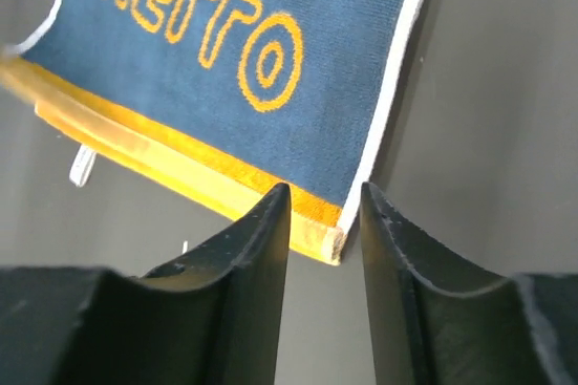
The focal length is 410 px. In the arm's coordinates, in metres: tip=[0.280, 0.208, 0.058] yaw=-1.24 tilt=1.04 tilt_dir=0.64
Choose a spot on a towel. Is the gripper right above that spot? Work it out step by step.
Towel: at (217, 46)
Spot straight below the gripper: (366, 189)
Gap right in the picture: about -0.085 m
Gap up in the picture: about 0.076 m
Picture right, in the arm's axes = (cos(yaw), sin(yaw)) = (cos(-1.24), sin(-1.24)) = (0.325, -0.946)
Picture up, in the arm's axes = (-sin(yaw), cos(yaw)) = (0.946, 0.325)
Move = gap right * picture right + gap up * picture up = -0.085 * (0.325, -0.946) + 0.076 * (0.946, 0.325) = (0.044, 0.105) m
Goal = tip + move = (0.280, 0.208) + (0.044, 0.105) = (0.324, 0.313) m
Distance to move = sqrt(0.044^2 + 0.105^2) = 0.114 m
Lined up (within 0.02 m)? 0.114 >= 0.02, so no
